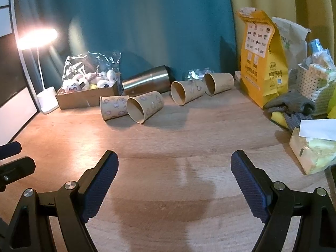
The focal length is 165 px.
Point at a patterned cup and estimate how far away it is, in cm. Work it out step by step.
Location: (113, 106)
Edge pixels: (114, 96), (115, 118)
Span in the image = sqrt((115 - 114)^2 + (118 - 96)^2) = 22 px
Actual span ≈ 5.9 cm
Distance from the camera = focal length * actual span / span in the image = 165 * 5.9 / 22 = 44.3 cm
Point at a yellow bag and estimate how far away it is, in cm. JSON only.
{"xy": [262, 60], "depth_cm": 35.1}
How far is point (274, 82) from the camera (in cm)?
36.6
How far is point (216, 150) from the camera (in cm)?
30.8
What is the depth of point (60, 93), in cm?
48.9
